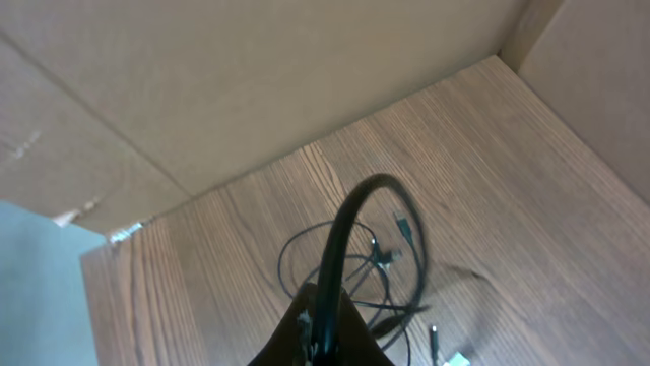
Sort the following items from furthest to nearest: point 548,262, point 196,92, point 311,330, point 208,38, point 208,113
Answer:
point 548,262
point 208,113
point 196,92
point 208,38
point 311,330

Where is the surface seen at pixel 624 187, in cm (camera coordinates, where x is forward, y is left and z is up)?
(50.2, -45.8, -0.6)

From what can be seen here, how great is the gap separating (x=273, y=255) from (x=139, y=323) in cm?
21.5

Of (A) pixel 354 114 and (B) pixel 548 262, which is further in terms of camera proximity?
(A) pixel 354 114

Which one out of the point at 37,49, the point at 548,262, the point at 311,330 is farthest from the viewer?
the point at 548,262

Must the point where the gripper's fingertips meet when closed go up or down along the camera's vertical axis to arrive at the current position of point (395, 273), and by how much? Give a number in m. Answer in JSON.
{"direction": "down", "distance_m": 0.097}

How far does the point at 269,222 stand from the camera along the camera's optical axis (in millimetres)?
523

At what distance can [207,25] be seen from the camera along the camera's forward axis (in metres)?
0.330

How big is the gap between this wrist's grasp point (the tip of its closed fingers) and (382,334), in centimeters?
39.6

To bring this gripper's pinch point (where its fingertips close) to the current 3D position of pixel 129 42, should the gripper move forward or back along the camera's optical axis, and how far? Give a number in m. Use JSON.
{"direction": "forward", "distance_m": 0.212}

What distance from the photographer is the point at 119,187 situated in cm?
45.8

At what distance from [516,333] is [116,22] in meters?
0.573

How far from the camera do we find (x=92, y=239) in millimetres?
536

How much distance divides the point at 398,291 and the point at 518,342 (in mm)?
164

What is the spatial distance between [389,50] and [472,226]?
292 mm

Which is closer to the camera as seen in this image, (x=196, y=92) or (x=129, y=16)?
(x=129, y=16)

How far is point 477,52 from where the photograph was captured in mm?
601

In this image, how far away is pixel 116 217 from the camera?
1.651 feet

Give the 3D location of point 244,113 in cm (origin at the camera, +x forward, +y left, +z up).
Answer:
(45.7, 11.3, 9.7)

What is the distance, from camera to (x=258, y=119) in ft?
1.574

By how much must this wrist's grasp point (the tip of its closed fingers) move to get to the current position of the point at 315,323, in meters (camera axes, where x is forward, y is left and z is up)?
(-0.024, 0.001, 0.003)

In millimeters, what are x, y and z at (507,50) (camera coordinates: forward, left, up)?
(606, -336, 246)

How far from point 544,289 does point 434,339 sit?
0.560 feet

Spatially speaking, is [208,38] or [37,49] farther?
[208,38]

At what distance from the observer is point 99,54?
0.994ft

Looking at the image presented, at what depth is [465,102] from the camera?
58.8 cm

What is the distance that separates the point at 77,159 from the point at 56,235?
421 millimetres
